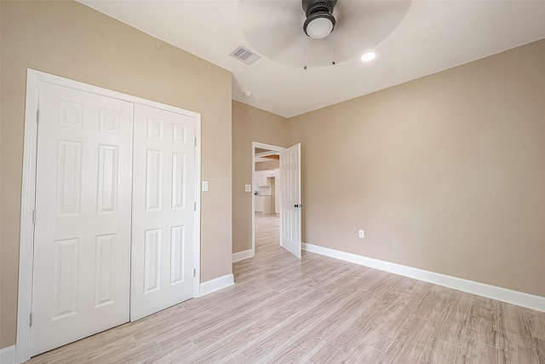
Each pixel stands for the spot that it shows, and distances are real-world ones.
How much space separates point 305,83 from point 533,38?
238 cm

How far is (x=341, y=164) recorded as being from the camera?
367 centimetres

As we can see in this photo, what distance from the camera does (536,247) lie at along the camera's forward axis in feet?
6.95

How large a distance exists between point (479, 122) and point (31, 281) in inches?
180

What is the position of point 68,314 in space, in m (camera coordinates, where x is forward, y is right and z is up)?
(1.63, -1.63, -1.06)

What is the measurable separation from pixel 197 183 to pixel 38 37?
165 cm

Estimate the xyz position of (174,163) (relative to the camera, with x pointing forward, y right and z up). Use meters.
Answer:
(2.21, -1.06, 0.20)

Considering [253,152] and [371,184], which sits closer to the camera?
[371,184]

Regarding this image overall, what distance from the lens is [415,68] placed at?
2633 millimetres

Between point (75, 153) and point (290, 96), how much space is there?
9.56ft

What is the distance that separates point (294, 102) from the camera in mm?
3734

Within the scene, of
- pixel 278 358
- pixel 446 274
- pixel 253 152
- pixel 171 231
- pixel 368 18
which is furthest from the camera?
pixel 253 152

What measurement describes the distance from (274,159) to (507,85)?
696cm

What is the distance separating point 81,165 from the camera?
169 cm

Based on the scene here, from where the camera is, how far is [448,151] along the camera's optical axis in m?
2.63

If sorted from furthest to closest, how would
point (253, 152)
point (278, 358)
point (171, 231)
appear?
point (253, 152), point (171, 231), point (278, 358)

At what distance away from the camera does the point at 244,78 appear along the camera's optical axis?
2898 mm

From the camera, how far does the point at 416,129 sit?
9.42 ft

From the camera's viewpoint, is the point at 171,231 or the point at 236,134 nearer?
the point at 171,231

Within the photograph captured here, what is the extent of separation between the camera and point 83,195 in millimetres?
1706

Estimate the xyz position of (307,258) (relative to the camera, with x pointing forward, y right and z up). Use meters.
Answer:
(3.68, 0.64, -1.38)

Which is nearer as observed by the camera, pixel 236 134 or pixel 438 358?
pixel 438 358

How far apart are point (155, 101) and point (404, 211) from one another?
3.47 meters
